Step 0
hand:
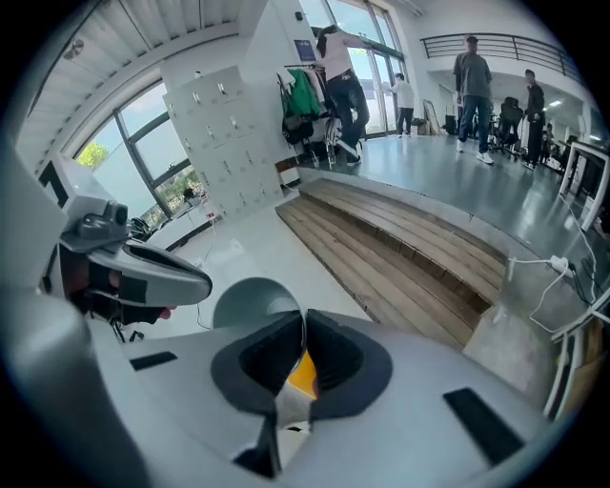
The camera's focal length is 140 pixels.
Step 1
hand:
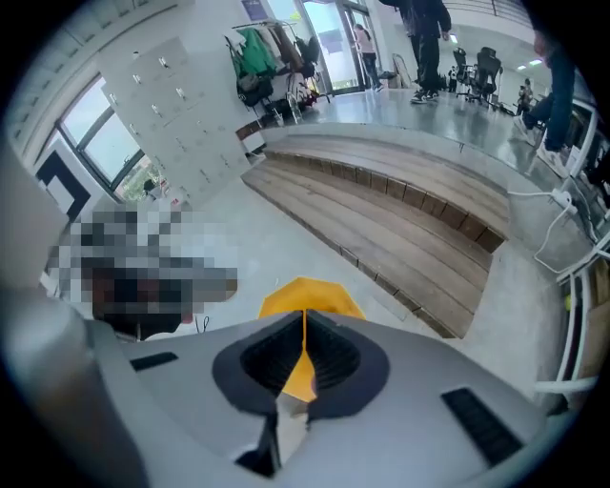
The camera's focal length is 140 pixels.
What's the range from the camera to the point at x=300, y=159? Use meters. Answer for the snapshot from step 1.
0.94
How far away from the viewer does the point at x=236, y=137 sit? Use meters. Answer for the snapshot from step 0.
1.38
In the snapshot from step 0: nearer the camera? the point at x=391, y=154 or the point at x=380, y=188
point at x=380, y=188
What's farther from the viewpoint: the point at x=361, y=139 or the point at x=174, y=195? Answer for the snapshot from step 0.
point at x=361, y=139
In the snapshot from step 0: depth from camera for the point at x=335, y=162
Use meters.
1.73
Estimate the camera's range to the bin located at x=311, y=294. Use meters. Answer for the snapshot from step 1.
0.32
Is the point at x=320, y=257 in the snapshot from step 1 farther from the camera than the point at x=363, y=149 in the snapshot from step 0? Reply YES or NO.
NO.
